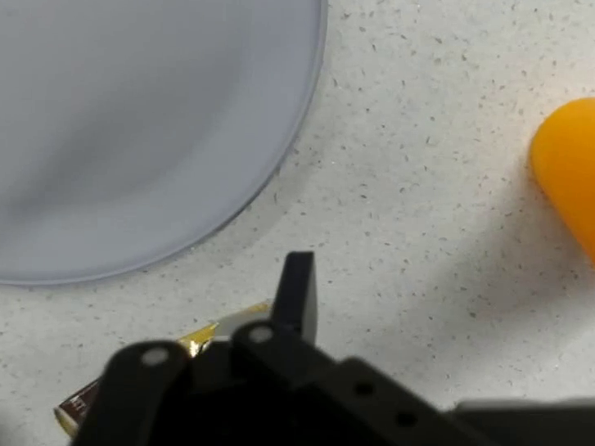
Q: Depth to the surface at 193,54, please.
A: Roughly 271 millimeters.
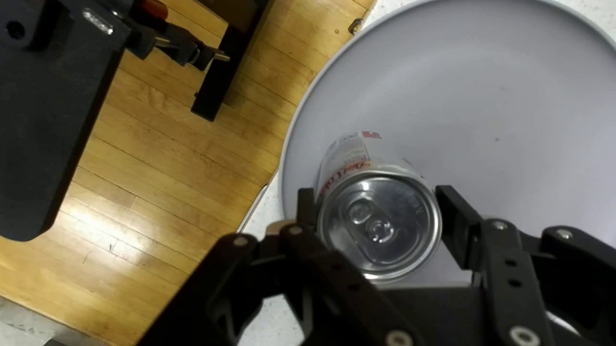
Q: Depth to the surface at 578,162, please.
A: Roughly 258 millimeters.
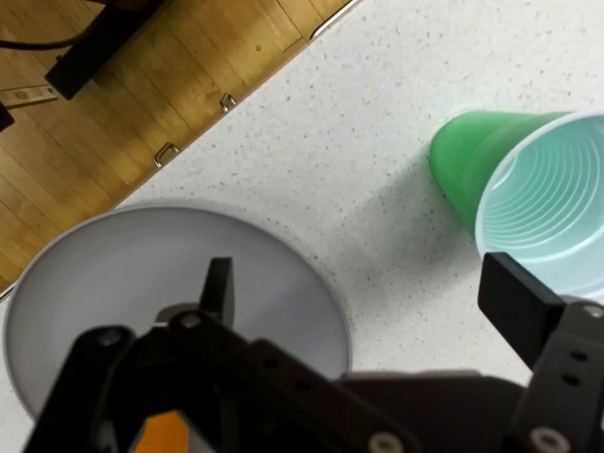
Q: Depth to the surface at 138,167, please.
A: Roughly 1166 millimeters.
